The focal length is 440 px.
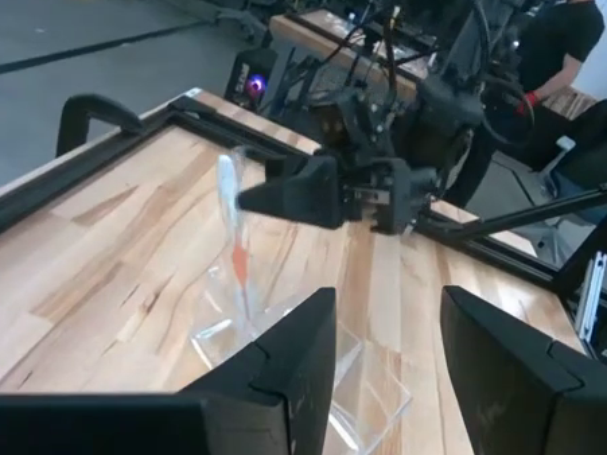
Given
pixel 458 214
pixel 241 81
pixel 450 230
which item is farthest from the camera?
pixel 241 81

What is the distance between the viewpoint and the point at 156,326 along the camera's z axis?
15.65 inches

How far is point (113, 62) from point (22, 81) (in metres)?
0.682

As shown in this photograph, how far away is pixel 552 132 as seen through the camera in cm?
245.0

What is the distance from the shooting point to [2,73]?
2302 mm

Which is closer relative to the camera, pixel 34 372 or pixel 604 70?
pixel 34 372

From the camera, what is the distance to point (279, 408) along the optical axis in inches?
2.12

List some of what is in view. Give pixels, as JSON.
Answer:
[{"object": "clear wrapper", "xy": [240, 245]}]

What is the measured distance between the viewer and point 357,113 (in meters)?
0.363

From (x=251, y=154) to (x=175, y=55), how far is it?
3.034 m

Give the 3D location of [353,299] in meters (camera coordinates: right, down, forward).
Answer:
(0.061, 0.087, 0.524)

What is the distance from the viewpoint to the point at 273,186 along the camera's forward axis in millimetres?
344

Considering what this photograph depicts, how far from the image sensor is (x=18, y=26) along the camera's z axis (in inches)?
109.51

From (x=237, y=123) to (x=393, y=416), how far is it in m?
0.540

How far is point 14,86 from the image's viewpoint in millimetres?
2247

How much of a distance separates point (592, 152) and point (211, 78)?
2.720 meters

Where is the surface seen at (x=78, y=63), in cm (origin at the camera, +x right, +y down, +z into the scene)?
(-129.5, -95.2, 268.8)

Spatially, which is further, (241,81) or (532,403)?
(241,81)
